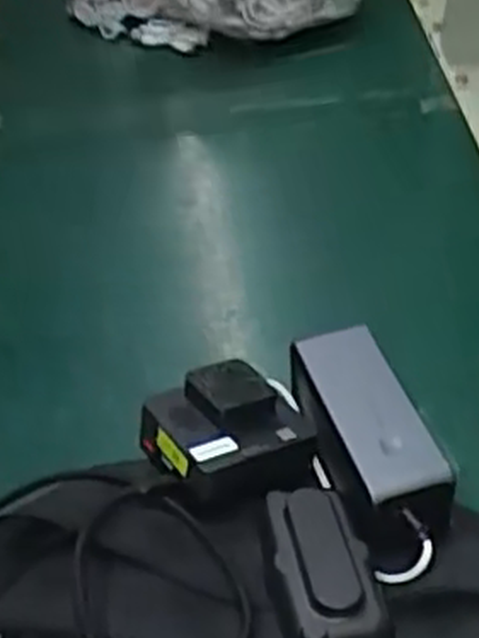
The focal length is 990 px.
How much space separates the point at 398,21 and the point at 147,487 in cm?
53.6

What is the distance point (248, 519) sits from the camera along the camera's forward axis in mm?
519

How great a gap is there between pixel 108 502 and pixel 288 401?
0.121 meters

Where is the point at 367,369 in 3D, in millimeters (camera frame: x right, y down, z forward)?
(71, 28, 549)

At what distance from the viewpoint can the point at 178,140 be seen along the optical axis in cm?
82.2

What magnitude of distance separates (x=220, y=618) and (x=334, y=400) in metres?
0.132

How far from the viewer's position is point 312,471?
550mm

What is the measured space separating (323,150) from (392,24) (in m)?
0.180

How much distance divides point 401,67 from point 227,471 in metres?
0.447

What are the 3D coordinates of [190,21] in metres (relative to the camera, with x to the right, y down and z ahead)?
(-0.039, -0.240, 0.850)

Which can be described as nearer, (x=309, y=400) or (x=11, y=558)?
(x=11, y=558)

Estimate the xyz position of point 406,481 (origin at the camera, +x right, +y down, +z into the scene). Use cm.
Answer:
(8.4, 8.2, 49.1)

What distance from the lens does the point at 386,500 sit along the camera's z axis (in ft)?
1.617

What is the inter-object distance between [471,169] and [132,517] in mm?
390

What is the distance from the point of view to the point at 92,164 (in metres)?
0.817

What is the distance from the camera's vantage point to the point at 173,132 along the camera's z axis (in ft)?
2.759

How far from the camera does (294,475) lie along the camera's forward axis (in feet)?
1.781

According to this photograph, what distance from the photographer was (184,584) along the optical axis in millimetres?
489

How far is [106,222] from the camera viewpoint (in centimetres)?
75.7
